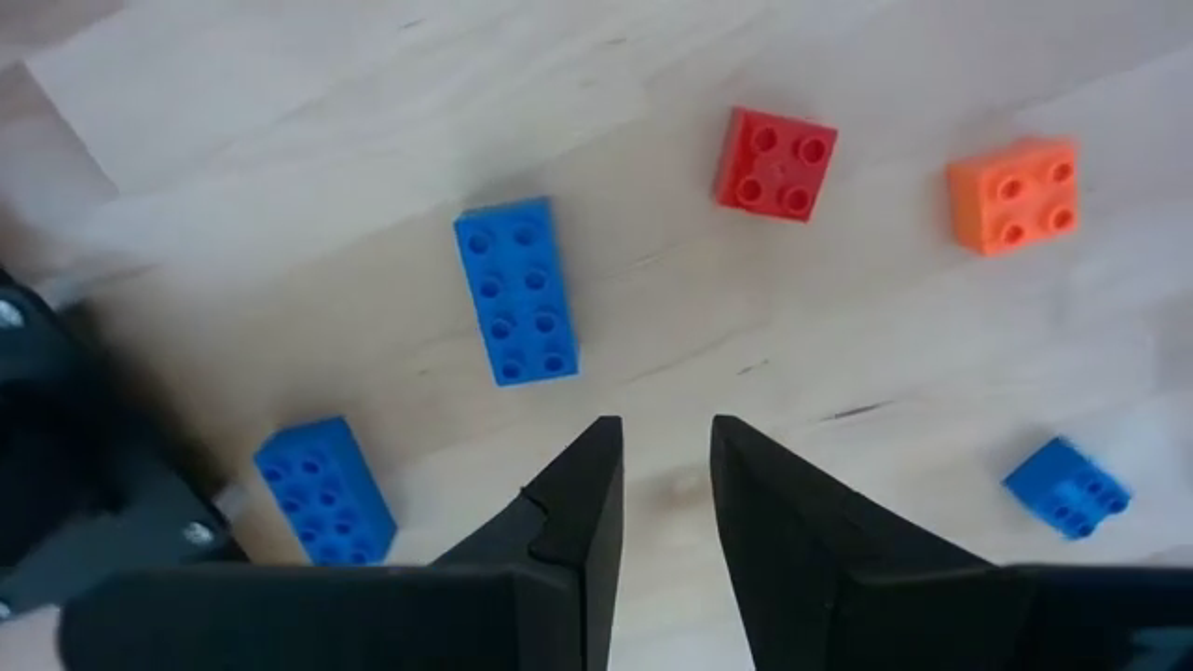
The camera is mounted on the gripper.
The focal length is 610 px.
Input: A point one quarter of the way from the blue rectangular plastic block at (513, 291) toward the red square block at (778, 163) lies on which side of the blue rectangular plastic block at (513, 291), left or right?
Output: right
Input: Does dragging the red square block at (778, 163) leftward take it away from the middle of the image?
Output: no
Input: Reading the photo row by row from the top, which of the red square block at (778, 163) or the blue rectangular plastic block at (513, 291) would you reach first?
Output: the red square block
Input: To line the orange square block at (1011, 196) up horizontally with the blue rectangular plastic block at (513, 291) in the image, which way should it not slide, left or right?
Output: right
